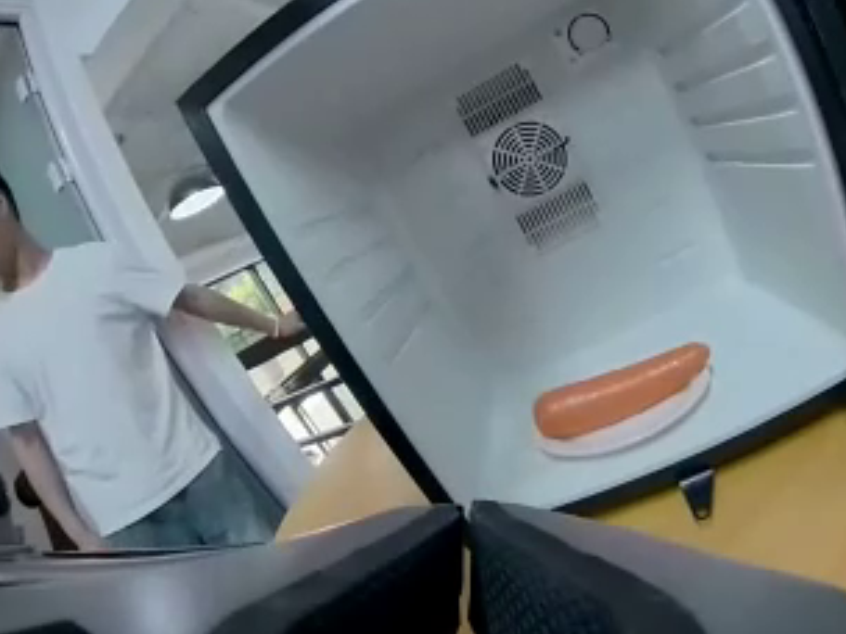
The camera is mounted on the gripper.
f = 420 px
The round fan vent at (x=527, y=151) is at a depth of 46 centimeters.
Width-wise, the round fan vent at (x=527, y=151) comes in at 8 centimeters.
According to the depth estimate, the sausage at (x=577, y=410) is 38 centimeters from the camera.
